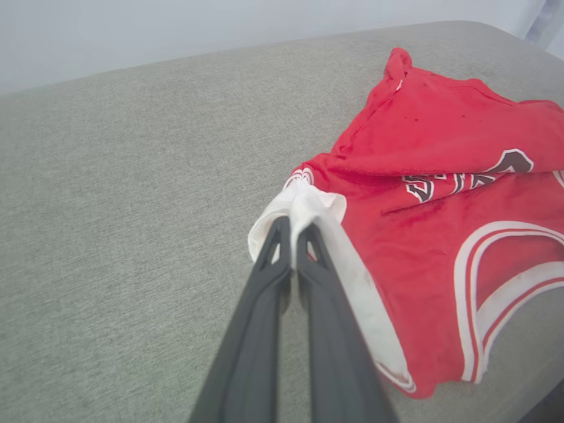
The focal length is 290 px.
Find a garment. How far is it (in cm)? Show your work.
Pixel: (484, 184)
Edges: (350, 126), (548, 289)
Apparent size = sqrt((548 - 350)^2 + (289 - 126)^2) = 256 px
True size ≈ 22.3 cm
Depth = focal length * true size / apparent size = 290 * 22.3 / 256 = 25.3 cm
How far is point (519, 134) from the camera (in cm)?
26.6
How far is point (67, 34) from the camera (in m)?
0.443
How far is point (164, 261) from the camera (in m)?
0.200
